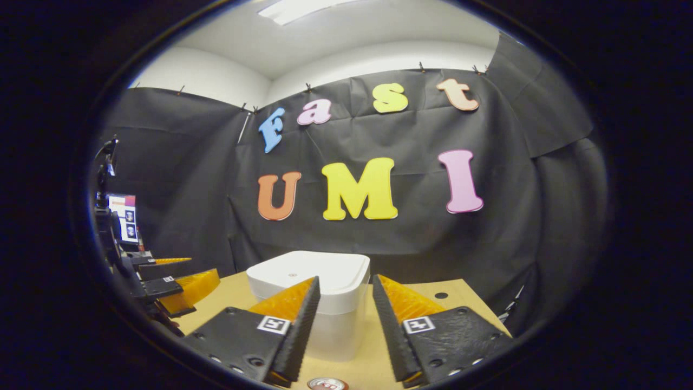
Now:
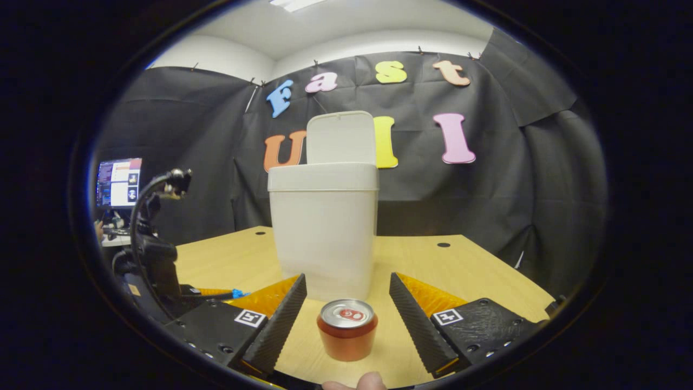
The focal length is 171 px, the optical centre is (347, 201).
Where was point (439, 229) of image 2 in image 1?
[439, 278]
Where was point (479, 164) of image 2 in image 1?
[487, 209]
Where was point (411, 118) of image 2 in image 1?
[413, 158]
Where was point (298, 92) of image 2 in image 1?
[289, 124]
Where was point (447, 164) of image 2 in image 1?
[452, 214]
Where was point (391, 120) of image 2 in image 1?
[390, 162]
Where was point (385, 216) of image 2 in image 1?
[382, 269]
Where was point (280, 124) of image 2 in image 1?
[272, 161]
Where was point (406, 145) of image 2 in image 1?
[407, 193]
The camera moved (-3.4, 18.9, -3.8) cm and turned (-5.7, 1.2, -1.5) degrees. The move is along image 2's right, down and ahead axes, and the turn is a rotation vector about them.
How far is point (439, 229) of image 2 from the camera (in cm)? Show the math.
In image 1: (439, 278)
Lens distortion: too large to triangulate
Depth by eye ~ 69.5 cm
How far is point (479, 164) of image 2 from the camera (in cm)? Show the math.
In image 1: (487, 209)
Lens distortion: too large to triangulate
Depth by eye ~ 58.9 cm
